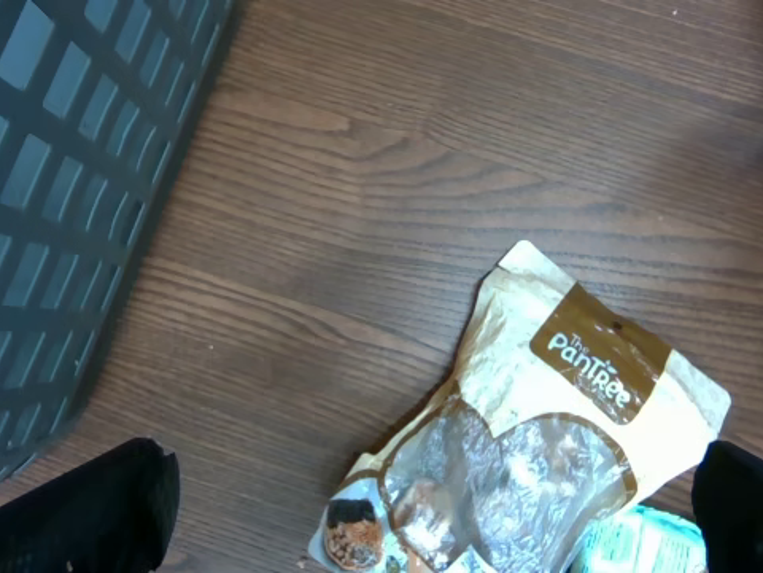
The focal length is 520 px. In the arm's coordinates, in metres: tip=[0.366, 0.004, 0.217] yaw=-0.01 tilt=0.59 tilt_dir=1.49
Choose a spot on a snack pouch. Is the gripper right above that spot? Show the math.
Snack pouch: pixel (576, 397)
Going straight down, the gripper lands at: (399, 390)
Offset right in the image ≈ 0.098 m
Offset up in the image ≈ -0.001 m
Image right, in the arm's axes = (cos(yaw), sin(yaw)) = (cos(-0.01), sin(-0.01)) = (1.000, -0.010)
Image up, in the arm's axes = (-sin(yaw), cos(yaw)) = (0.010, 1.000)
Move = offset right × image right + offset up × image up = 0.098 × (1.000, -0.010) + (-0.001) × (0.010, 1.000) = (0.098, -0.002) m
New position = tip + move = (0.366, 0.004) + (0.098, -0.002) = (0.464, 0.002) m
Distance to move = √(0.098² + (-0.002)²) = 0.098 m
Lined up (within 0.02 m)? 0.098 ≥ 0.02, so no
